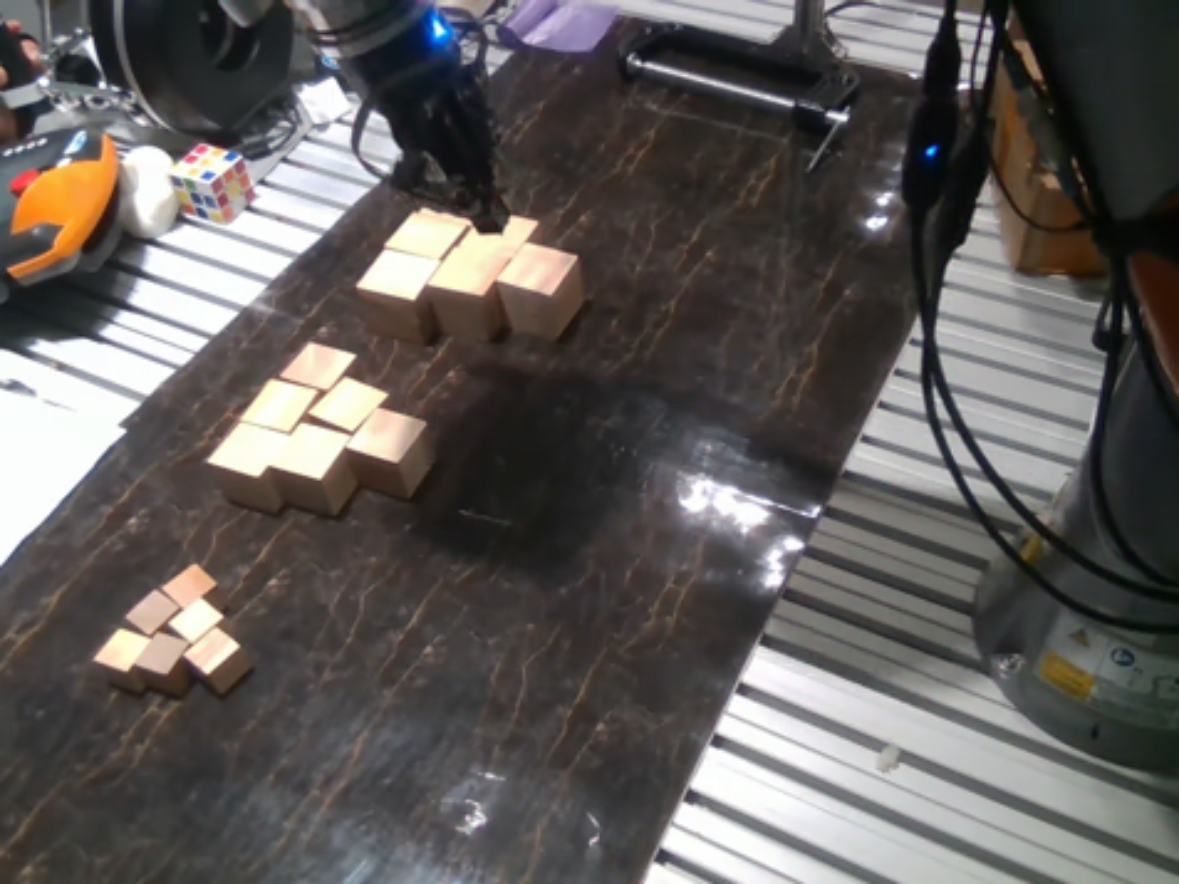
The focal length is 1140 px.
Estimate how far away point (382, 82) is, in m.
0.716
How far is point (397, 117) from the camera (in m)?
0.735
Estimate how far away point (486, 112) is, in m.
0.815
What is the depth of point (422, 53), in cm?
71.0
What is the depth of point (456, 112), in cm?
77.8
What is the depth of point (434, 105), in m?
0.759
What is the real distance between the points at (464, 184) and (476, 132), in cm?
3.7
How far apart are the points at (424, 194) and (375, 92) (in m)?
0.073
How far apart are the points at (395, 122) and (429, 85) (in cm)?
3.5
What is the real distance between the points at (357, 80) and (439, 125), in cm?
6.0
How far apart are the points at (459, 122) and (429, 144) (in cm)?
4.2
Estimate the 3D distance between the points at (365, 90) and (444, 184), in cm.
7.9
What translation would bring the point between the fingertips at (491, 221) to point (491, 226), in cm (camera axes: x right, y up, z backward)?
0.2, -0.6, 1.4
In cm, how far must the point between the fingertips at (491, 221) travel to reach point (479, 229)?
1.9
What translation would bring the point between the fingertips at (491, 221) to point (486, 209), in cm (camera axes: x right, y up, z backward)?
0.0, 0.4, 2.5
